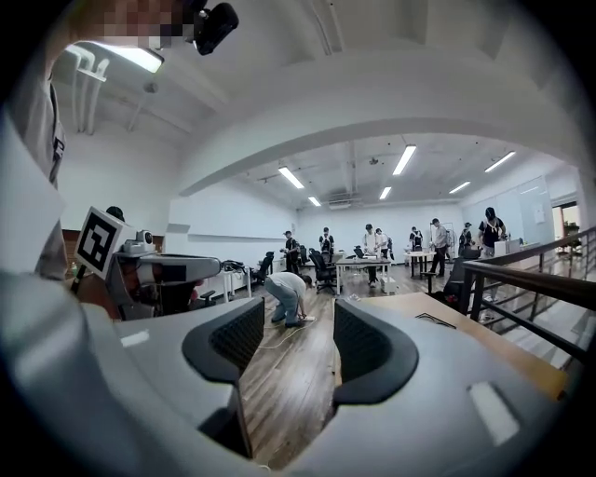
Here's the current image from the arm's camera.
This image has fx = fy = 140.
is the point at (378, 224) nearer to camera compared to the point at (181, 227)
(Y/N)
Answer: N.
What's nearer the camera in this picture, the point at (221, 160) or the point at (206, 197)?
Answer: point at (221, 160)
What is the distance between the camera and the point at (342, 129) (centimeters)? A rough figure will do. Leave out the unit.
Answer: 104
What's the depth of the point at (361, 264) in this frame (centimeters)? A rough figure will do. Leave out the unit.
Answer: 287
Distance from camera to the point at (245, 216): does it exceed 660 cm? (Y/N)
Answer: N.
